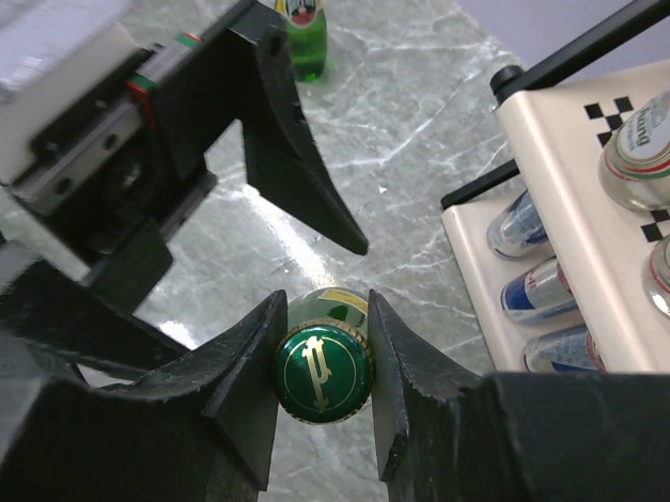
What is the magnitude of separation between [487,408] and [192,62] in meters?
0.142

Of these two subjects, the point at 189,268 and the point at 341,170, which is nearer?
the point at 189,268

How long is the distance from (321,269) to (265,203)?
113mm

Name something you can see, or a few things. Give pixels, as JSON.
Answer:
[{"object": "green glass bottle", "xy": [324, 371]}]

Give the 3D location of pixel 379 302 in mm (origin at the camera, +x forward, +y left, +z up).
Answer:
(130, -14, -16)

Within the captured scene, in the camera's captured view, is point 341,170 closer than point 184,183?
No

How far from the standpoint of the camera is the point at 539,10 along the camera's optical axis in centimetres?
53.1

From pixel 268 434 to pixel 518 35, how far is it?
0.642 meters

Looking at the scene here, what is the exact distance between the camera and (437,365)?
0.269 feet

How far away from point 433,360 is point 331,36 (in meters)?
0.627

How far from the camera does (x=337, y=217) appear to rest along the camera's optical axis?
207 millimetres

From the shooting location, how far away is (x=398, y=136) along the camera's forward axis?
561 millimetres

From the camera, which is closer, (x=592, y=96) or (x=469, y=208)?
(x=592, y=96)

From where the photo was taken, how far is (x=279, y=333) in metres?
0.130

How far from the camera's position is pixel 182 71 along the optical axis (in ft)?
0.450

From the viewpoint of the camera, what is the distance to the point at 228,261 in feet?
1.687

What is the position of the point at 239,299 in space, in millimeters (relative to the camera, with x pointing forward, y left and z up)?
(499, 112, -57)

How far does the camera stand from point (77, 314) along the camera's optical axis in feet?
0.409
